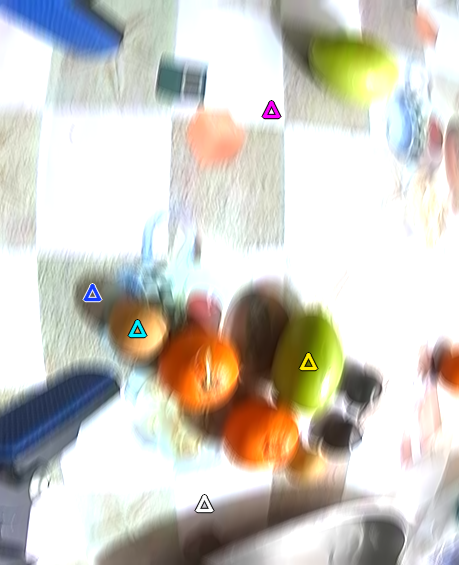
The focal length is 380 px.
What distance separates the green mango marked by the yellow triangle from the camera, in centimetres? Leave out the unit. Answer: 17.9
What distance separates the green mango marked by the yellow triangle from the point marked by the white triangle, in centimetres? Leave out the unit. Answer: 11.9
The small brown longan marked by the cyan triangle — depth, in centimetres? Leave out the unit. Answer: 15.6
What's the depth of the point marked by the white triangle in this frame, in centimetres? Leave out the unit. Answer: 20.9
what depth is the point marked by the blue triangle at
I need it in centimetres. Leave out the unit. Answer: 16.7
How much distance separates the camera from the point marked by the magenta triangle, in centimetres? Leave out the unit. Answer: 18.1
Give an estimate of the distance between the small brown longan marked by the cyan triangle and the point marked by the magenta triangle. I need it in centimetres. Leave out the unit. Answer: 12.9
